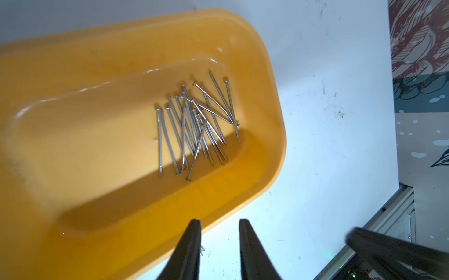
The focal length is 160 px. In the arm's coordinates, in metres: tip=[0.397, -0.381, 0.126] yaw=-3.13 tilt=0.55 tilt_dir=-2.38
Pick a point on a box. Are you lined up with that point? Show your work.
Box: at (274, 121)
Going straight down, the gripper lands at: (186, 171)
Gap right in the picture ≈ 0.083 m
Gap up in the picture ≈ 0.058 m
Picture right, in the arm's axes = (cos(yaw), sin(yaw)) = (cos(-3.13), sin(-3.13)) = (-1.000, -0.012)
Picture up, in the arm's axes = (-sin(yaw), cos(yaw)) = (0.012, -1.000)
Move = gap right × picture right + gap up × picture up = 0.083 × (-1.000, -0.012) + 0.058 × (0.012, -1.000) = (-0.082, -0.059) m
New position = tip + move = (0.397, -0.381) + (-0.082, -0.059) = (0.315, -0.440) m
Length of the move = √((-0.082)² + (-0.059)²) = 0.101 m
Lined up (within 0.02 m)? 0.101 ≥ 0.02, so no
